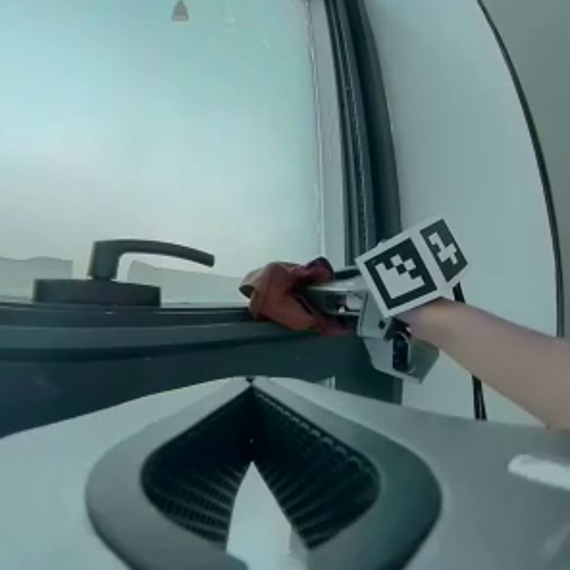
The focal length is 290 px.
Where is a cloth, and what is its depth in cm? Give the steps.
Location: (270, 287)
Edge pixels: (290, 265), (296, 330)
Span in the image = sqrt((296 - 290)^2 + (330 - 265)^2) = 65 px
Actual span: about 7.9 cm
Depth = focal length * actual span / span in the image = 290 * 7.9 / 65 = 35.2 cm
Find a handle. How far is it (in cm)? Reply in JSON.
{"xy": [104, 260], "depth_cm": 25.6}
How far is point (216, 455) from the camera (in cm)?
8.2
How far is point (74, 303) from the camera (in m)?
0.229
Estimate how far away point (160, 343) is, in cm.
24.4
